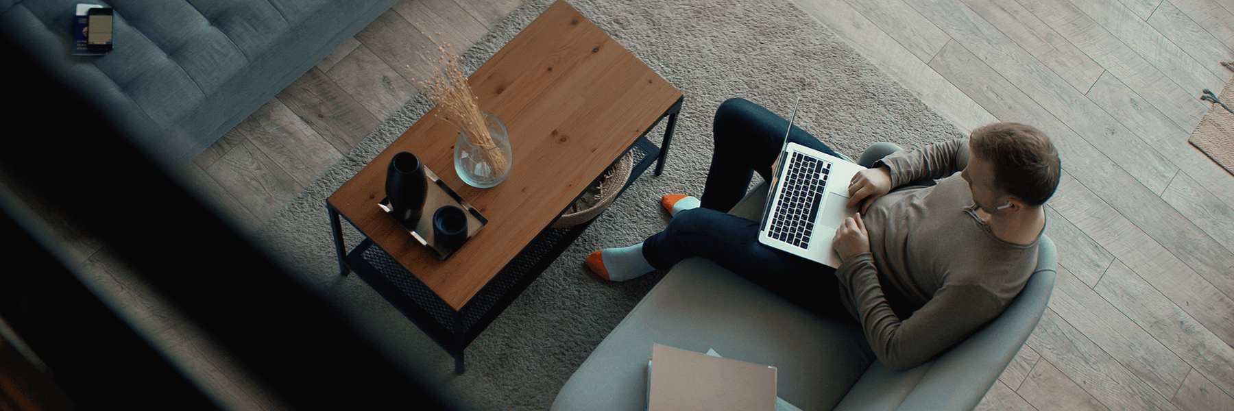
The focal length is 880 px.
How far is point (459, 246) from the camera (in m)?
1.970
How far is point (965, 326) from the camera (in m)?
1.653
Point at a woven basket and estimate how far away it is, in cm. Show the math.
Pixel: (598, 194)
Edge pixels: (553, 227), (633, 161)
Size in pixels = √((633 − 553)² + (227 − 161)²) = 104 px
Real size ≈ 27.4 cm
Distance from the camera = focal length × real size ÷ size in pixels = 880 × 27.4 ÷ 104 = 231.8 cm
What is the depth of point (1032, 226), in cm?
166.2
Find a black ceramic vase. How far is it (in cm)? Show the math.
Pixel: (406, 189)
Edge pixels: (404, 152), (408, 229)
Size in pixels = √((408 − 404)² + (229 − 152)²) = 77 px
Real size ≈ 16.1 cm
Distance from the camera = focal length × real size ÷ size in pixels = 880 × 16.1 ÷ 77 = 184.0 cm
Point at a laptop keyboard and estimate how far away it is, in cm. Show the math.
Pixel: (800, 200)
Edge pixels: (788, 242), (811, 157)
Size in pixels = √((811 − 788)² + (242 − 157)²) = 88 px
Real size ≈ 20.2 cm
Distance from the camera = focal length × real size ÷ size in pixels = 880 × 20.2 ÷ 88 = 202.0 cm
